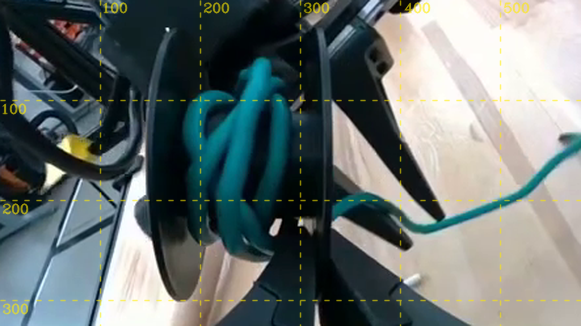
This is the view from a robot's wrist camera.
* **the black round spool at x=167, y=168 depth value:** 10.2 centimeters
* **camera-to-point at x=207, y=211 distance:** 11.2 centimeters
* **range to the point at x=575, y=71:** 28.4 centimeters
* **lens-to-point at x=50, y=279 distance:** 220.3 centimeters
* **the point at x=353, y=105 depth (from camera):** 17.1 centimeters
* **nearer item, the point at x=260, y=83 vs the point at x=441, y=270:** the point at x=260, y=83
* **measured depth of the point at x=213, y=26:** 14.6 centimeters
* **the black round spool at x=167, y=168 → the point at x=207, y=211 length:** 1.7 centimeters
